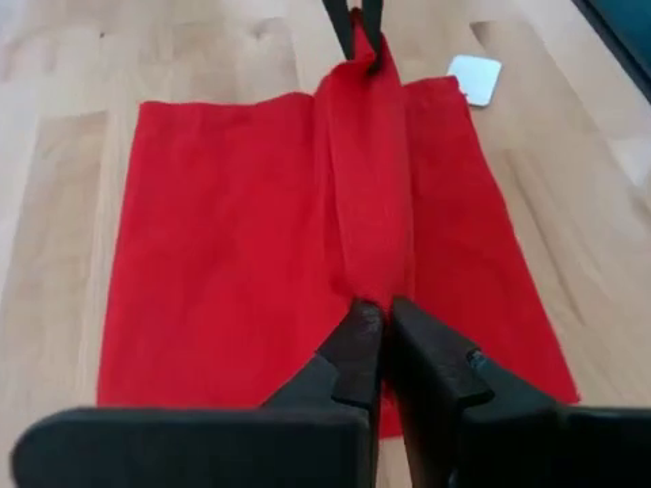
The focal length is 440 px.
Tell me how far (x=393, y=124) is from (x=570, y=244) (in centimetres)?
12.4

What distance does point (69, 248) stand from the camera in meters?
0.264

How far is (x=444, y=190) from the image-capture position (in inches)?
10.14

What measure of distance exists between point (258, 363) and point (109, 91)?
247 millimetres

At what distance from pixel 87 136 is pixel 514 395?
0.330 metres

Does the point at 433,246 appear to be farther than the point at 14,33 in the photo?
No

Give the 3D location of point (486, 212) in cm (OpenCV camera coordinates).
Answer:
(9.3, -1.8, 24.9)

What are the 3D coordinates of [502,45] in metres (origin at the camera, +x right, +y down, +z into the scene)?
(0.135, -0.152, 0.330)

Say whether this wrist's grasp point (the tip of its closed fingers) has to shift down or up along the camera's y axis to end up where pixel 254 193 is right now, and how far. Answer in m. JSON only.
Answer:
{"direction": "up", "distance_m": 0.050}

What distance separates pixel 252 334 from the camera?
8.62 inches

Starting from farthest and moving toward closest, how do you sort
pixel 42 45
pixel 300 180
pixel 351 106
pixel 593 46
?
pixel 42 45 > pixel 593 46 > pixel 300 180 > pixel 351 106

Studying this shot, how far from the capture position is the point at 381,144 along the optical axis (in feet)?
0.667

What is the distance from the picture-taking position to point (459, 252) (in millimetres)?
236

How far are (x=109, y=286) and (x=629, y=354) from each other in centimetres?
27.5

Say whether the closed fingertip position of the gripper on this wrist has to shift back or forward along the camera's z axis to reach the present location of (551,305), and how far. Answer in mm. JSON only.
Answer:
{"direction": "forward", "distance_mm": 115}

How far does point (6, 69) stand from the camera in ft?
1.166

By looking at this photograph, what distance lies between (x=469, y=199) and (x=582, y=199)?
69 millimetres

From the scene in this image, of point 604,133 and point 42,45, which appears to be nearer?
point 604,133

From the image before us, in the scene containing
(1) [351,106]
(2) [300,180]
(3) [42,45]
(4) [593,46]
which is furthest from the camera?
(3) [42,45]

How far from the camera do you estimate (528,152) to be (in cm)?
27.6

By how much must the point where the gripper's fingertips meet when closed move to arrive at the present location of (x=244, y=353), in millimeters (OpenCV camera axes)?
(-53, 33, 105)

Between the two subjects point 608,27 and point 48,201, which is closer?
point 48,201

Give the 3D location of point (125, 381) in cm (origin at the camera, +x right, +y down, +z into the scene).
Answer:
(-9.6, 6.6, 21.2)

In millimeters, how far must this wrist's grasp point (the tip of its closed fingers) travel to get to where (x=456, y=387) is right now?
47

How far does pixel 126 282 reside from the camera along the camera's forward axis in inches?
9.43

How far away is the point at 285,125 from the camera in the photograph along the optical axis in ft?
0.955

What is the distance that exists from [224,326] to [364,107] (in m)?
0.131
